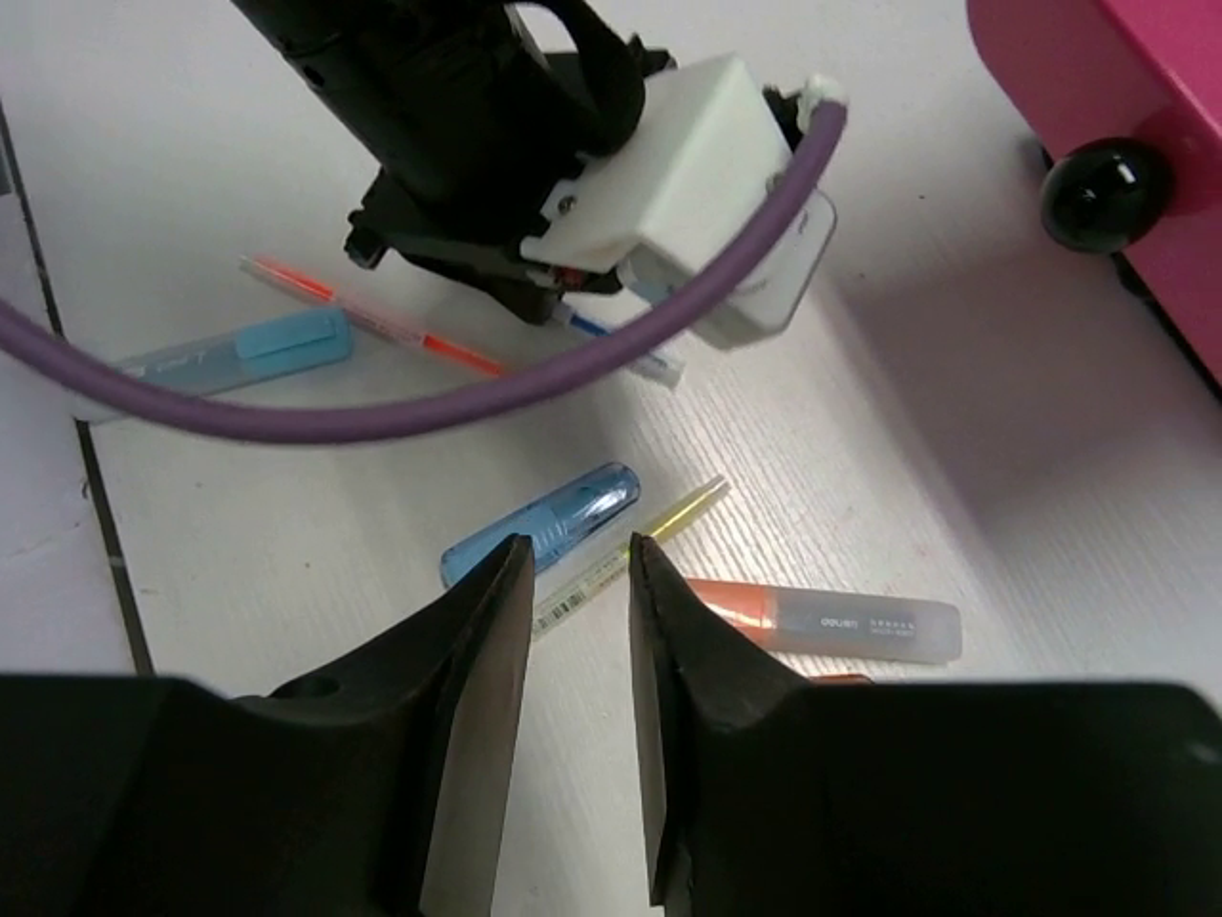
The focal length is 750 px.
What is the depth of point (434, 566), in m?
0.30
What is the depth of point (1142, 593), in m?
0.30
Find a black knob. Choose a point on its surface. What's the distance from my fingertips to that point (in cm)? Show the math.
Where the fingertips would meet: at (579, 553), depth ≈ 14.9 cm
Black knob: at (1110, 190), depth ≈ 19.7 cm
Ahead = object depth - fingertip depth = 19.7 - 14.9 = 4.8 cm
Right of the fingertips ≈ 14.0 cm
Down from the fingertips ≈ -9.1 cm
Straight-line distance = √(ahead² + right² + down²) = √(4.8² + 14.0² + (-9.1)²) = 17.4 cm
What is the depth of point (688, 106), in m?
0.17
